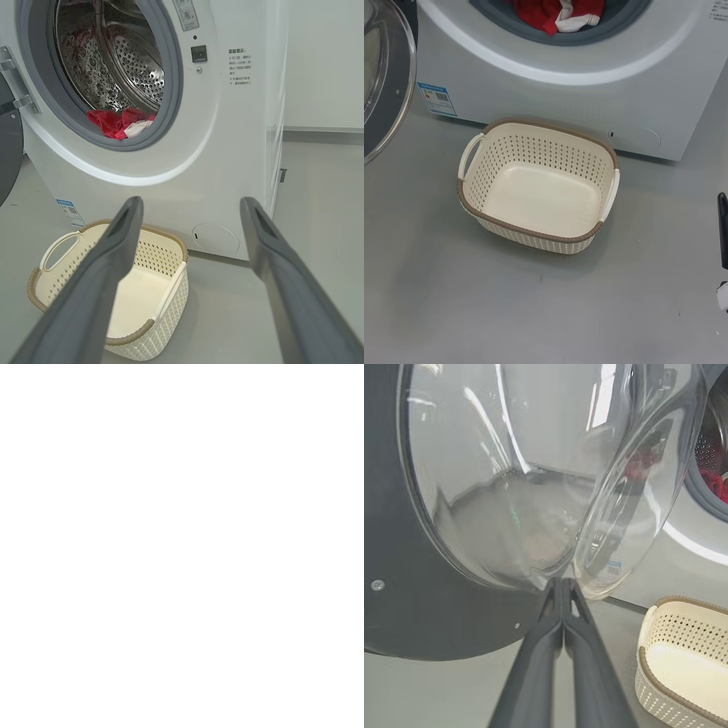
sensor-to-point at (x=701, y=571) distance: 47.1 centimetres
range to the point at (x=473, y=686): 49.3 centimetres
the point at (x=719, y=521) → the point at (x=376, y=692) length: 72.1 centimetres
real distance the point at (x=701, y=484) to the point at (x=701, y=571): 17.8 centimetres
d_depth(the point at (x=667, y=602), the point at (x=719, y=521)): 7.0 centimetres
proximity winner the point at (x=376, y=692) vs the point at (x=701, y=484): the point at (x=701, y=484)
